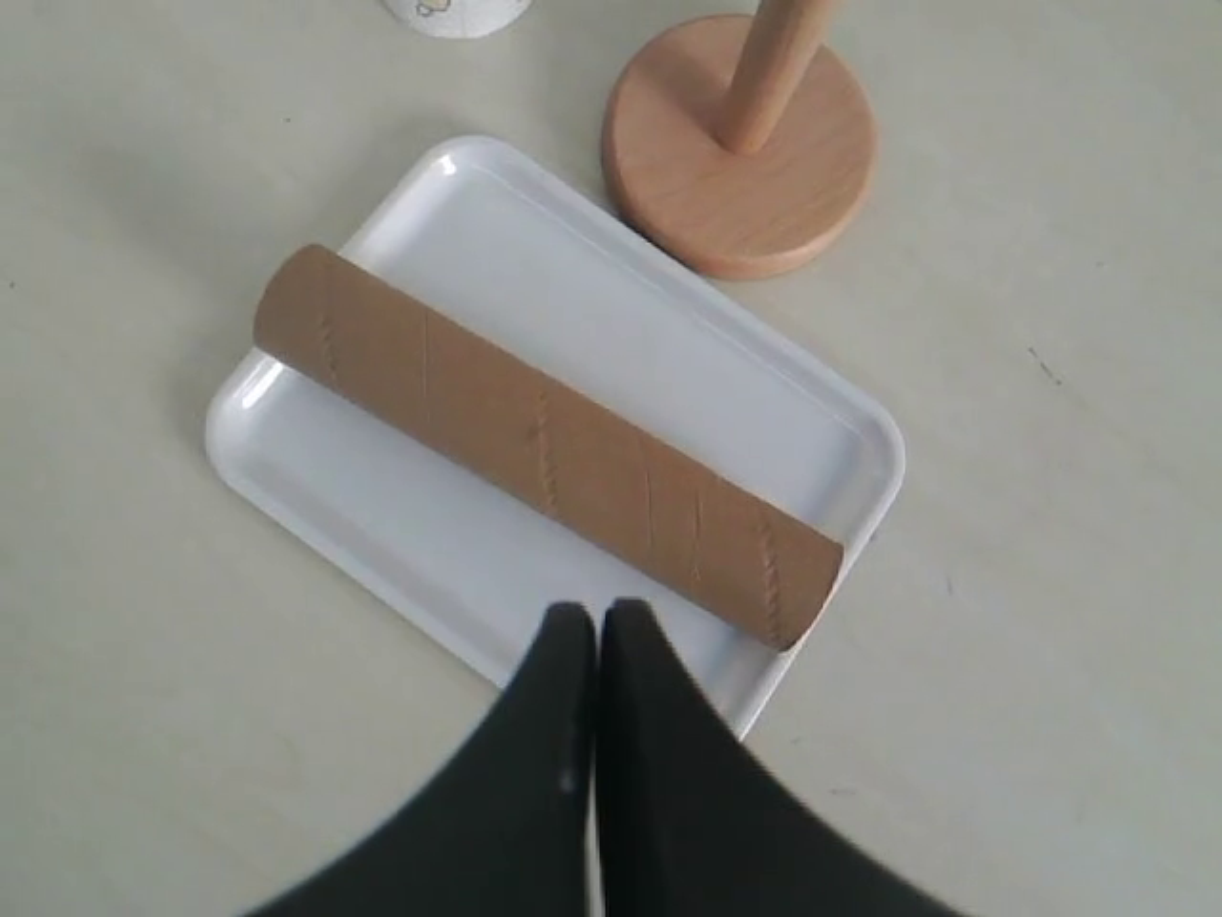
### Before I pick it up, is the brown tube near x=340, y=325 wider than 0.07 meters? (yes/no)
no

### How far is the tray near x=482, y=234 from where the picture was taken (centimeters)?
approximately 43.9 centimeters

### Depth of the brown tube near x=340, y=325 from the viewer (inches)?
approximately 14.4 inches

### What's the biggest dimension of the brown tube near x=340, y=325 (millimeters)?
approximately 246 millimeters

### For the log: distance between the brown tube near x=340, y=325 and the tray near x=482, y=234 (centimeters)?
approximately 9.9 centimeters

